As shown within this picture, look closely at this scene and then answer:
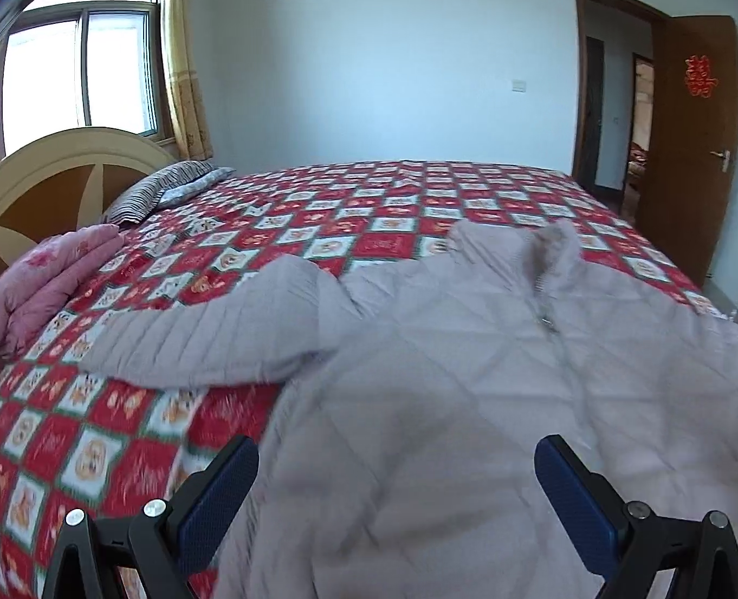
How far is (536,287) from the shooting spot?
0.337 metres

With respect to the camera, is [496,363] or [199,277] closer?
[496,363]

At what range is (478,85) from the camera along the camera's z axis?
61.18 inches

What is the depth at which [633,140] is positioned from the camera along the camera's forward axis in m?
2.417

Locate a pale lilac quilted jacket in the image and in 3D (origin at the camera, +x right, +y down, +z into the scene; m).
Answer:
(473, 379), at (0.078, 0.059, 0.232)

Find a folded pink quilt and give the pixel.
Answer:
(40, 293)

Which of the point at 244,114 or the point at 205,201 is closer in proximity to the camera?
the point at 205,201

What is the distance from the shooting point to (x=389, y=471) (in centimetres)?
17.3

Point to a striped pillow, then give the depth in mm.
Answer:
(159, 190), 1029 mm

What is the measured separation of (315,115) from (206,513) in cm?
214.9

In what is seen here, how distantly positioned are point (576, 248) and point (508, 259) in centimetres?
9.1

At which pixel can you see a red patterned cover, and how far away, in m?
[137,417], 0.233 m

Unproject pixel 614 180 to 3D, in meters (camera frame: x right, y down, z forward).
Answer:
(2.641, -1.420, 2.720)

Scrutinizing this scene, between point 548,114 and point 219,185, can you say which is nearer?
point 219,185

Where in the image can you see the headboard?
(51,184)

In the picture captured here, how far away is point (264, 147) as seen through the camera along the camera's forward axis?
6.449ft

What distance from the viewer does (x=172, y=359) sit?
0.927ft

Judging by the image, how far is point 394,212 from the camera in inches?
24.14

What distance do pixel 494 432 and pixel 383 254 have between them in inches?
12.16

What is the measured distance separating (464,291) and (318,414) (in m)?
0.204

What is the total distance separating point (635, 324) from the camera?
0.262m

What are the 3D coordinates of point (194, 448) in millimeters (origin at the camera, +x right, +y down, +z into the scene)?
(-137, 109, 208)
